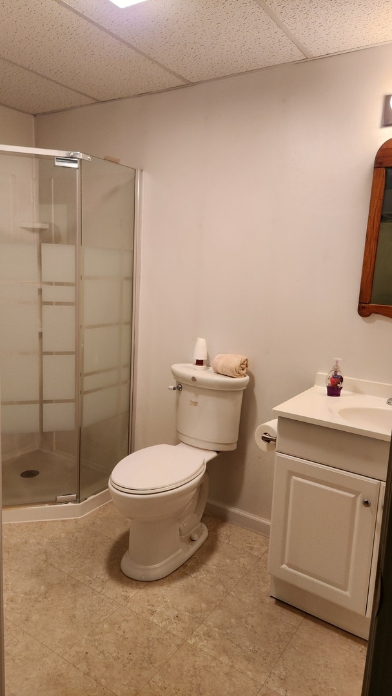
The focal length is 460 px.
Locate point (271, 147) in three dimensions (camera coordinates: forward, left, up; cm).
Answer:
(212, -35, 93)

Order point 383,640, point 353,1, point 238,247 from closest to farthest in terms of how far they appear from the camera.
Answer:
point 383,640 → point 353,1 → point 238,247

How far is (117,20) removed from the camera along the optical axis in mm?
1721

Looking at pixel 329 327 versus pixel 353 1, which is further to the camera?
pixel 329 327

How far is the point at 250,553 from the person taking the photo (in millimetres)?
2188

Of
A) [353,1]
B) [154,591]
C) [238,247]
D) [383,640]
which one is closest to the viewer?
[383,640]

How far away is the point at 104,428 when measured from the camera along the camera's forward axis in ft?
8.63

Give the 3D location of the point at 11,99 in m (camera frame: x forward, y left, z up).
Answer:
(2.72, 1.09, 1.47)

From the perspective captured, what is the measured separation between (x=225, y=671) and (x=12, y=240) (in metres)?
2.09

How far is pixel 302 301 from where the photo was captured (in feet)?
6.93

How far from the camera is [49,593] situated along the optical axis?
1845 mm

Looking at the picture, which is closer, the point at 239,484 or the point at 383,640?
the point at 383,640

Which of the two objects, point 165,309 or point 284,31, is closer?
point 284,31

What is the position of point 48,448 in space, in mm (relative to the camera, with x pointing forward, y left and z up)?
(2537, 818, -554)

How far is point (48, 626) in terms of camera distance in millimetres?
1679

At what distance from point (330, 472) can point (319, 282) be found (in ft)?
2.81

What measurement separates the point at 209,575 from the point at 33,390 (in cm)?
129

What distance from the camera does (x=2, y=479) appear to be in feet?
8.06

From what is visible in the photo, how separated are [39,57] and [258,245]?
1.31 meters

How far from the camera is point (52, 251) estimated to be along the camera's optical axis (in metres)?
2.37

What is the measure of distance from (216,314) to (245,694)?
5.18 ft

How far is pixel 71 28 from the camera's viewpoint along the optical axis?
1.82 metres

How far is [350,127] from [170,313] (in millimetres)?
1256
